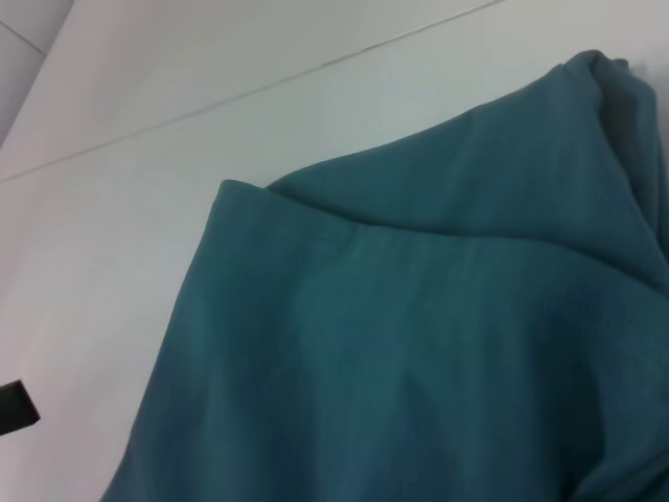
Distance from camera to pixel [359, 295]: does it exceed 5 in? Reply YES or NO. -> YES
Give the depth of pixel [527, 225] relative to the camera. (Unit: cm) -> about 26.5 cm
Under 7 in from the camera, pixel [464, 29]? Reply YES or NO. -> NO
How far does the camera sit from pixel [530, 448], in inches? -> about 8.6 in
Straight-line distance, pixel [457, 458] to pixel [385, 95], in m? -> about 0.215 m
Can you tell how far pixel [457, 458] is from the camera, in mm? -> about 235 mm
